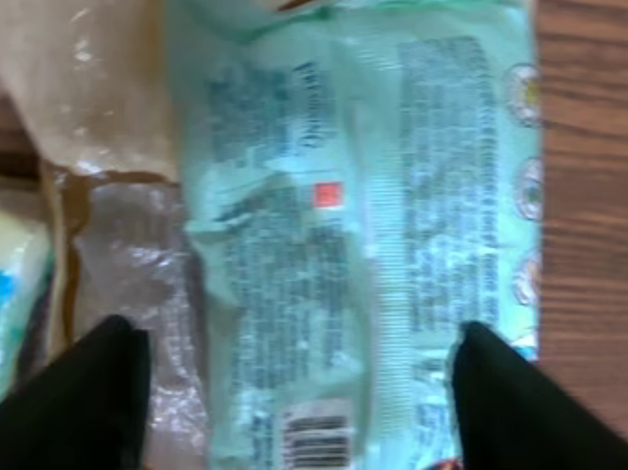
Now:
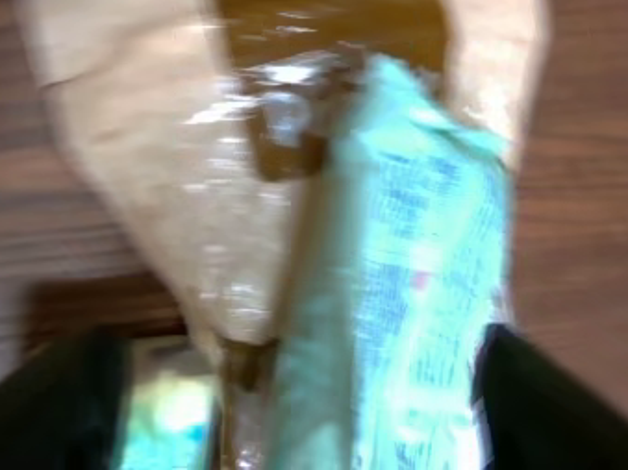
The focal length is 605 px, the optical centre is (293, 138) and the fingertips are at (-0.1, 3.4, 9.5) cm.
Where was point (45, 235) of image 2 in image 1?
out of view
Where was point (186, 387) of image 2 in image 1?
[4, 226]
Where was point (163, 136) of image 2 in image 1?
out of view
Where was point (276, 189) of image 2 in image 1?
out of view
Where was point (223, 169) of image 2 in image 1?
out of view
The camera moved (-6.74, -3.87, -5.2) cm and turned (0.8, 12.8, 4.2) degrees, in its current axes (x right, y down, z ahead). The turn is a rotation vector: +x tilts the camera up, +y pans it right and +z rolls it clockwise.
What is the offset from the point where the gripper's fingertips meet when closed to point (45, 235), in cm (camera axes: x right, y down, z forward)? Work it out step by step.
In image 1: out of view, so can't triangulate
Depth by eye: about 16.5 cm
Right of the camera = (x - centre x) * depth / focal length = (45 - 293) * 16.5 / 605 = -6.8 cm
Down from the camera = (y - centre y) * depth / focal length = (235 - 138) * 16.5 / 605 = 2.6 cm
Offset = (right, down, depth) - fingertips = (-6.8, 2.6, 16.5) - (-0.1, 3.4, 9.5) = (-6.7, -0.8, 7.0) cm
Between the fingers? no
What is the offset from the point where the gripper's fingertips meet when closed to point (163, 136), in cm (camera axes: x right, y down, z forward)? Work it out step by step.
In image 1: out of view, so can't triangulate
Depth by eye: about 15.3 cm
Right of the camera = (x - centre x) * depth / focal length = (163 - 293) * 15.3 / 605 = -3.3 cm
Down from the camera = (y - centre y) * depth / focal length = (136 - 138) * 15.3 / 605 = -0.1 cm
Offset = (right, down, depth) - fingertips = (-3.3, -0.1, 15.3) - (-0.1, 3.4, 9.5) = (-3.2, -3.5, 5.8) cm
Between the fingers? no
